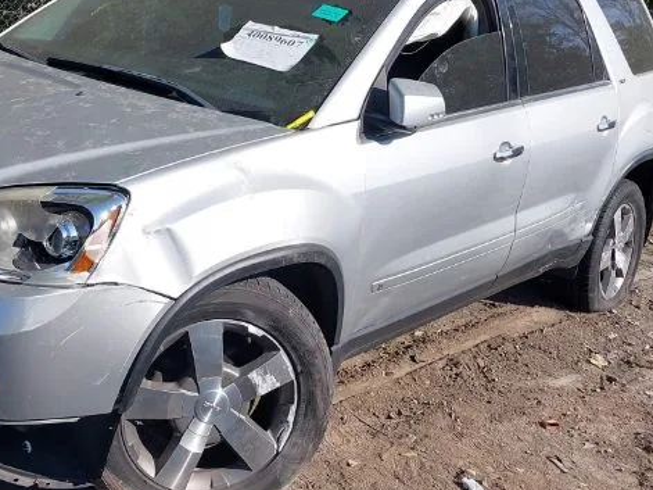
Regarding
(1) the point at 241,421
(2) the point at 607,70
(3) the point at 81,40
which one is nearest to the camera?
(1) the point at 241,421

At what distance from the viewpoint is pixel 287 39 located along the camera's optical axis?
409cm

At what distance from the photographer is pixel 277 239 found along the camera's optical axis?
3507 mm

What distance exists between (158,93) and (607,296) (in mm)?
3483

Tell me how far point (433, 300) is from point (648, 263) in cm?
374

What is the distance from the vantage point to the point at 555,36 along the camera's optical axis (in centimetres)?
519

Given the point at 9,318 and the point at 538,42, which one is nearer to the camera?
the point at 9,318

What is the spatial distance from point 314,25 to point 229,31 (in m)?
0.33

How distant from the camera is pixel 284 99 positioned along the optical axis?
385 centimetres

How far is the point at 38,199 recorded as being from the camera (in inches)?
120

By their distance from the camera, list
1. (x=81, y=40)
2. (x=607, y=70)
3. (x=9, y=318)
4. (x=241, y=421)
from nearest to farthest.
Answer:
(x=9, y=318), (x=241, y=421), (x=81, y=40), (x=607, y=70)

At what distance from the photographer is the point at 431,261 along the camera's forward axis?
14.3ft

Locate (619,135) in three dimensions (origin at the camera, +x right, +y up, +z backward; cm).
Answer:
(149, 56, -567)

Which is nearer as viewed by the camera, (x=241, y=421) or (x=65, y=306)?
(x=65, y=306)

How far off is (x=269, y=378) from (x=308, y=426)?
28 centimetres

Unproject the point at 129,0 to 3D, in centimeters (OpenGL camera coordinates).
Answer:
(-84, 104, -455)

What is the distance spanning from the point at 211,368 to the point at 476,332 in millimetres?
2676

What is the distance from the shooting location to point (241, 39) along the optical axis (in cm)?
413

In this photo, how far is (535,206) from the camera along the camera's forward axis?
5.02 metres

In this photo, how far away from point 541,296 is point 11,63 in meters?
3.59

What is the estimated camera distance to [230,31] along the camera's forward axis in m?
4.20

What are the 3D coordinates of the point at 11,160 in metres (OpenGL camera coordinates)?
(-0.93, 0.25, -3.15)

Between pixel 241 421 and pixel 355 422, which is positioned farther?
pixel 355 422
